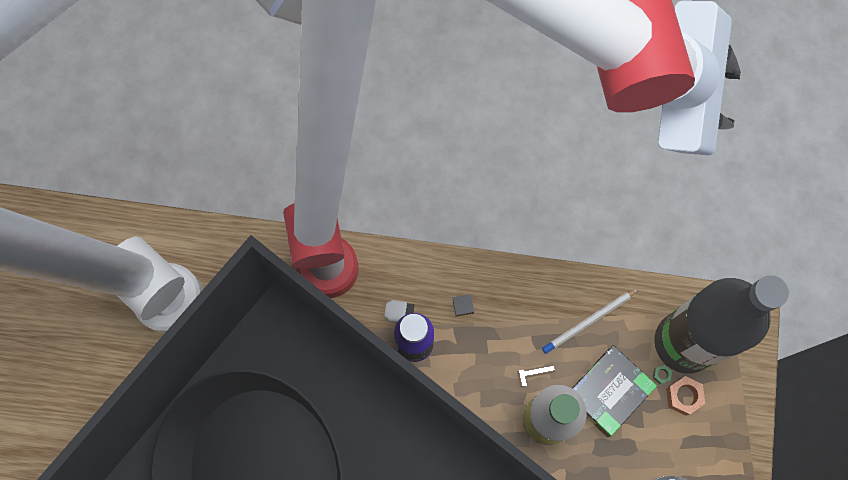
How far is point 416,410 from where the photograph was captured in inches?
45.13

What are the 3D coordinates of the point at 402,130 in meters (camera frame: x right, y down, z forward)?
(-0.048, -0.246, 2.187)

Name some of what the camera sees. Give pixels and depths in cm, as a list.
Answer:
- pencil [587,322]: 116.6 cm
- box [613,390]: 112.6 cm

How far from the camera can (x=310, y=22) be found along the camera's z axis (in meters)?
0.566

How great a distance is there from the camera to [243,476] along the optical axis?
3.596 ft

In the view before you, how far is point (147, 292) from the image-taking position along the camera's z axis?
1.021 meters

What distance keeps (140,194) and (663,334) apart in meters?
1.383

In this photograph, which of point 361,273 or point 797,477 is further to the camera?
point 797,477

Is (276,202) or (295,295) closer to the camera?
(295,295)

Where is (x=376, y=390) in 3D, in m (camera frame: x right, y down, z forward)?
(-0.056, 0.178, 1.152)

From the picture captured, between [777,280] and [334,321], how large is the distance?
1.559 ft

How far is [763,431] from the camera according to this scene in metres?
1.143

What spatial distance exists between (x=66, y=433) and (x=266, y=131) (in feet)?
3.761

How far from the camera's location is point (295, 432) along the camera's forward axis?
1076 millimetres

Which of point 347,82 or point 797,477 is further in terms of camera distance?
point 797,477

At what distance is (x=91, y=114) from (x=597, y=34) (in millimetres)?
1855

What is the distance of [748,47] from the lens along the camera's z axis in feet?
7.335

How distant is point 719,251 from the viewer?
2114 millimetres
